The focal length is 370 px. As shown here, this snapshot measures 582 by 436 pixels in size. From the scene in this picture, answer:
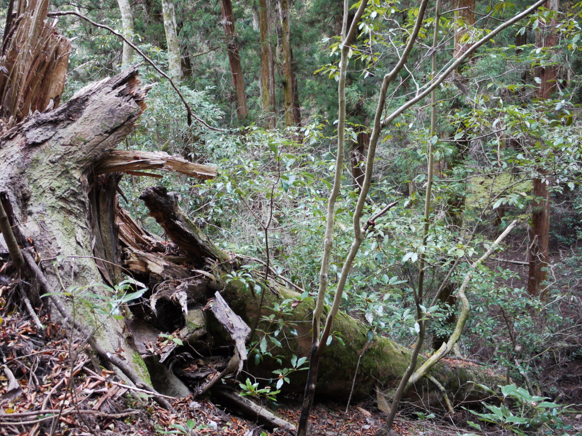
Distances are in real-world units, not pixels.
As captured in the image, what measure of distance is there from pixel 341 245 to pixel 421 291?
0.94 metres

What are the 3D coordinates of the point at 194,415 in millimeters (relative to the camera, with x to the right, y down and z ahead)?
(-707, 1445, 2710)

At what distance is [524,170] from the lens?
4.74 metres

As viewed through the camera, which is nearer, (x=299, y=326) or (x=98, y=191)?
(x=98, y=191)

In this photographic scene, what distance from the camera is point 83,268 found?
2530mm

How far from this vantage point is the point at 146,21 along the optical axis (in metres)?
12.5

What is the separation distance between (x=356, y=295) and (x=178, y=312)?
1613 mm

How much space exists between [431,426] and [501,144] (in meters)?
3.76

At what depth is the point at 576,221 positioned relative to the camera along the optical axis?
14534 mm

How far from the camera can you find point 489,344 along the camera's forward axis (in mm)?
7423

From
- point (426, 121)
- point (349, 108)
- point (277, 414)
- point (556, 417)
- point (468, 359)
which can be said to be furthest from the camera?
point (349, 108)

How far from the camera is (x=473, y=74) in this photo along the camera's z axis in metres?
7.84

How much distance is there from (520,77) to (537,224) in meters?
3.76

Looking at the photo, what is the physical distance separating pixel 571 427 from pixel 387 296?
3.48m

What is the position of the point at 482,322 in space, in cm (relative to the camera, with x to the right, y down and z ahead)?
(371, 203, 736)

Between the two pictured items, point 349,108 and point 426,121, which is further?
point 349,108

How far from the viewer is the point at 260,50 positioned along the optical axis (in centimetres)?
1380

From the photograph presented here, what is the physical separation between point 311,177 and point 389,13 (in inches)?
90.7

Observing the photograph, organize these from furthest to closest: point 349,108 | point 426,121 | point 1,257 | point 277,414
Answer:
point 349,108
point 426,121
point 277,414
point 1,257

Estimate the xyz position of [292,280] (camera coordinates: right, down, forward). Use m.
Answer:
(0.02, 0.88, 5.27)

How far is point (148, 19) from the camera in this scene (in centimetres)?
1254

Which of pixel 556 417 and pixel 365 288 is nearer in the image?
pixel 556 417

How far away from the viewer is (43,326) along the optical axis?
211 centimetres
